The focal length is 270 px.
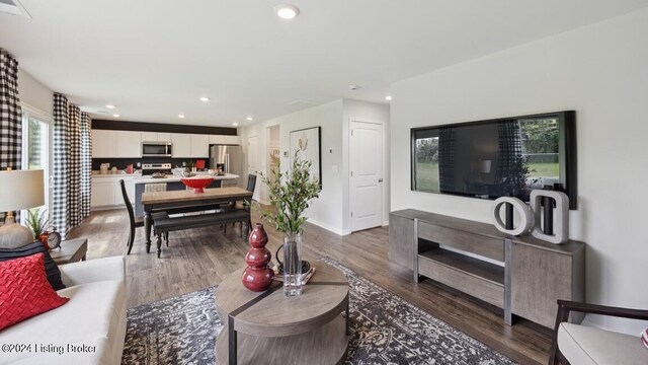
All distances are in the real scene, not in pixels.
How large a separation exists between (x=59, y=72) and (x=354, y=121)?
403 cm

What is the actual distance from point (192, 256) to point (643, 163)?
181 inches

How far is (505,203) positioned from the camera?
241 centimetres

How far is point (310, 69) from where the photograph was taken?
10.5 feet

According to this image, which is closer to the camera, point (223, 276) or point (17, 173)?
point (17, 173)

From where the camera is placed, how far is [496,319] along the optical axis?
231 cm

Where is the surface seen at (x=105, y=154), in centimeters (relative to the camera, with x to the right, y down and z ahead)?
(-571, -73, 719)

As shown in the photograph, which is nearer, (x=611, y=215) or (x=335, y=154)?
(x=611, y=215)

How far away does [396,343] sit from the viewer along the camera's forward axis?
2.00 metres

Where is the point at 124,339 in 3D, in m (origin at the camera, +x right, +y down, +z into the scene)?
(-1.31, 1.03, 1.80)

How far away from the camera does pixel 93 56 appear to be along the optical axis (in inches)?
110

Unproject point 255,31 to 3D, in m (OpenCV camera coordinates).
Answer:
(-0.57, -1.24, 2.27)

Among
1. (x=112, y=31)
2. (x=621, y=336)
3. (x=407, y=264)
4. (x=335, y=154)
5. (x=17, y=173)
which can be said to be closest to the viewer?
(x=621, y=336)

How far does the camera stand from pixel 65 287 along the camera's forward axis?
1842mm

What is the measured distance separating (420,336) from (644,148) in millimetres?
2067

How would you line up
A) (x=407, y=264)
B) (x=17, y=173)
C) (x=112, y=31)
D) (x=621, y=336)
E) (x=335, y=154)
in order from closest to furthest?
(x=621, y=336) → (x=17, y=173) → (x=112, y=31) → (x=407, y=264) → (x=335, y=154)

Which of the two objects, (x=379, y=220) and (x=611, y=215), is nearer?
(x=611, y=215)

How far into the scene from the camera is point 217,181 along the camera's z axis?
6102mm

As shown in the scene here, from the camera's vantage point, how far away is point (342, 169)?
4.69 m

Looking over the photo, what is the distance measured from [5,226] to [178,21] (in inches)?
72.8

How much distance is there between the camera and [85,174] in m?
6.02

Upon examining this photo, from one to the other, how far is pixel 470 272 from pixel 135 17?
11.4 ft

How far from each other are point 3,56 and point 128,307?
103 inches
